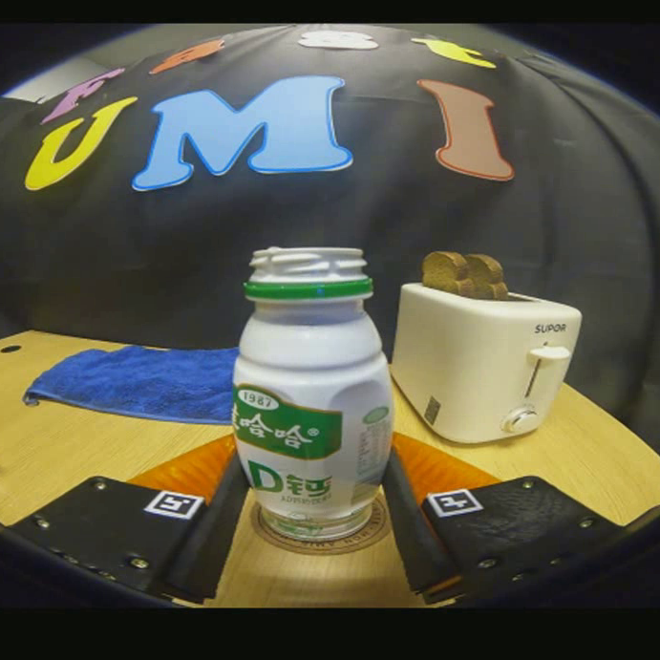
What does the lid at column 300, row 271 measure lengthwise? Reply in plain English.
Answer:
Lengthwise, the lid at column 300, row 271 comes in at around 0.034 meters.
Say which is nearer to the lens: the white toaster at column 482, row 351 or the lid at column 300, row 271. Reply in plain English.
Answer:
Between the white toaster at column 482, row 351 and the lid at column 300, row 271, the lens is nearest to the lid.
